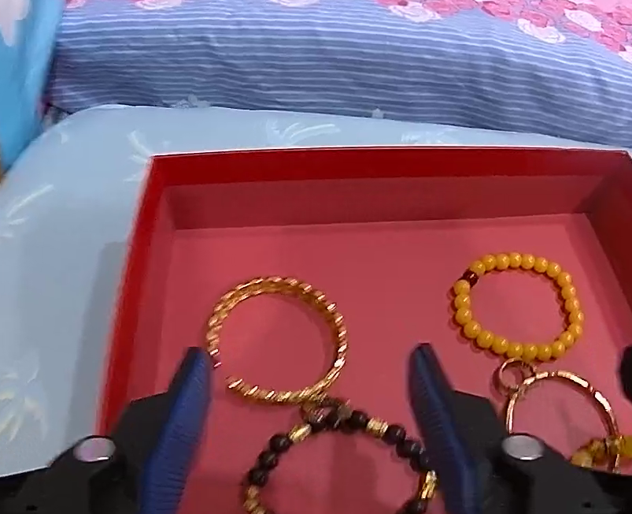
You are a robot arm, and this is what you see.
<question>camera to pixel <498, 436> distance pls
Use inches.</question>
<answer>3.3 in</answer>
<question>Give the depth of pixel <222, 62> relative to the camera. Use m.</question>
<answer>0.321 m</answer>
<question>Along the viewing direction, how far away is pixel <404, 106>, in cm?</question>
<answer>33.5 cm</answer>
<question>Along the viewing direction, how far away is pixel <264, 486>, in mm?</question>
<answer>165 mm</answer>
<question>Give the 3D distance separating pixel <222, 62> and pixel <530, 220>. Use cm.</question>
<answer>23.2 cm</answer>
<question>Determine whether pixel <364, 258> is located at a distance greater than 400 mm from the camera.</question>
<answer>nope</answer>
